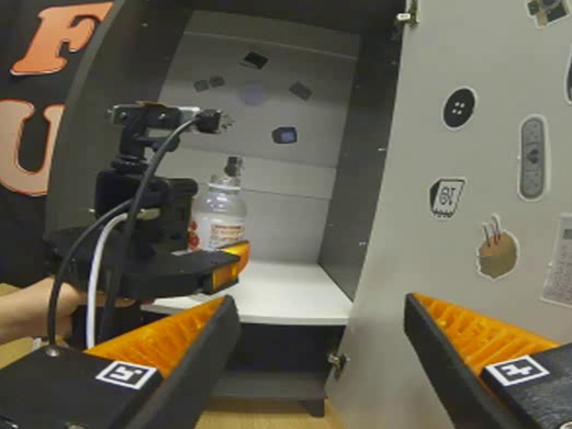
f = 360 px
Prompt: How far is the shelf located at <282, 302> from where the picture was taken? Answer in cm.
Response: 52.0 cm.

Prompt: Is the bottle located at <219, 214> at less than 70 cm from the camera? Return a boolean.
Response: True

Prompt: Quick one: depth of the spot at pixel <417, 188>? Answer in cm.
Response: 32.5 cm.

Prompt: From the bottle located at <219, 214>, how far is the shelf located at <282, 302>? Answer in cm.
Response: 18.8 cm.

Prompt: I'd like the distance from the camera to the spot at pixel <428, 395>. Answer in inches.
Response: 9.6 in.

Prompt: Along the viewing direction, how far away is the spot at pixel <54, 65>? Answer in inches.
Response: 30.6 in.

